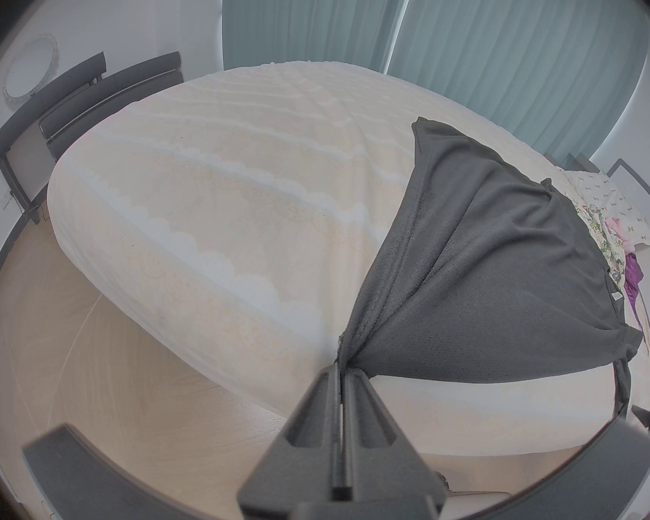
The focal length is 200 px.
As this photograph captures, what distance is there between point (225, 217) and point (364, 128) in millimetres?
218

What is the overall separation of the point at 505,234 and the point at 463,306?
0.280ft

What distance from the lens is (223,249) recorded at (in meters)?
0.11

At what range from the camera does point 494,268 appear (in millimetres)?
111

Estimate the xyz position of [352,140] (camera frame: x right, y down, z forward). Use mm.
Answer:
(29, -133, 200)

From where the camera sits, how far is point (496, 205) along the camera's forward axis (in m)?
0.15

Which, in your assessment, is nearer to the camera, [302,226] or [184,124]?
[302,226]

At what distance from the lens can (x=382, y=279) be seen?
0.336ft

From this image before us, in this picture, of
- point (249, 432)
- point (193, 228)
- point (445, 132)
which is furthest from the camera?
point (249, 432)

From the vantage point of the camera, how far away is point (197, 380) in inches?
15.77

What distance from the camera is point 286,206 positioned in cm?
13.1

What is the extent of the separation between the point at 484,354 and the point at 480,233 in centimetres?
8.7

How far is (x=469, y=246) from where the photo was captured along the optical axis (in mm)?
113

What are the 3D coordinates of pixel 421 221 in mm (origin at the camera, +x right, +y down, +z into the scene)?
(67, -28, 130)

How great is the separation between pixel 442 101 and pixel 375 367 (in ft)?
3.45

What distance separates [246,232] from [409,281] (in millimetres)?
98

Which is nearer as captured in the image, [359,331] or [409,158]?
[359,331]

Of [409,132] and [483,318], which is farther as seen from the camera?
[409,132]

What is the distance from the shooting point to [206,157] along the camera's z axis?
155mm

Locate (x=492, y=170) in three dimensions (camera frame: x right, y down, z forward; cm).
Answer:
(20.1, -11.2, 18.1)

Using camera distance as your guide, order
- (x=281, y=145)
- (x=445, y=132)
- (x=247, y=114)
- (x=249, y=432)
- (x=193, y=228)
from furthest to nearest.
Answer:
(x=249, y=432) > (x=445, y=132) > (x=247, y=114) > (x=281, y=145) > (x=193, y=228)

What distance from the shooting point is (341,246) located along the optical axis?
11.8 cm

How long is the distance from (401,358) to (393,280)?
4.1 centimetres
